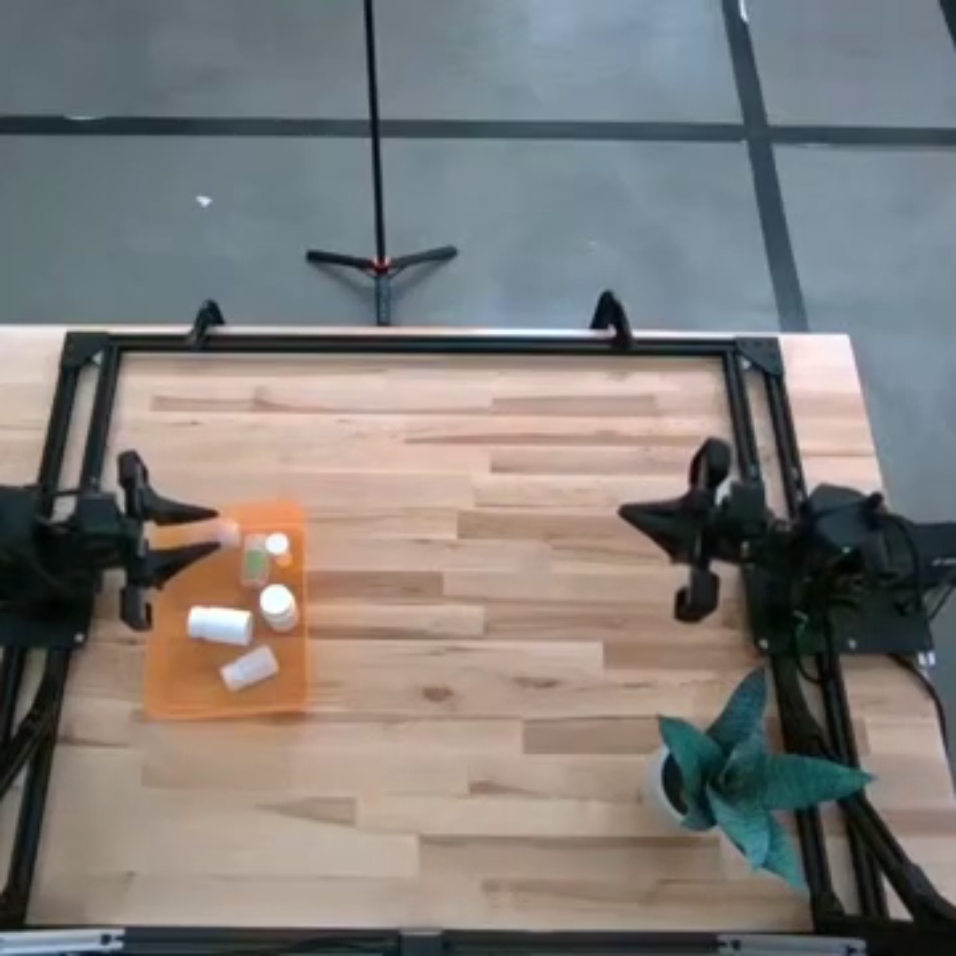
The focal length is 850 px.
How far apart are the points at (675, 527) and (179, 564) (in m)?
0.502
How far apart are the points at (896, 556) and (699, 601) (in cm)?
20.9
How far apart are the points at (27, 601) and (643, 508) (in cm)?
66.2
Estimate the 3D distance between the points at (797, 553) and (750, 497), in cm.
9.3
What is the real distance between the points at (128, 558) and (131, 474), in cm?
8.7
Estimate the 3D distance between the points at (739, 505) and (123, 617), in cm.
59.1
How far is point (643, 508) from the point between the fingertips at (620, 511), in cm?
2.4
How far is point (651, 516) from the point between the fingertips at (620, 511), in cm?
3.2
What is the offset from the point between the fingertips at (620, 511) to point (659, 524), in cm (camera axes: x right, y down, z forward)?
3.5, 1.3, -1.8
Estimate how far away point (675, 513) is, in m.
0.859
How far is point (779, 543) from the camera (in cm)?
83.1
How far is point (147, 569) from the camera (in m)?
0.827
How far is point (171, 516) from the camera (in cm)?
89.2
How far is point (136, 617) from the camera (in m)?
0.809
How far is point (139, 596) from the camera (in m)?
0.815
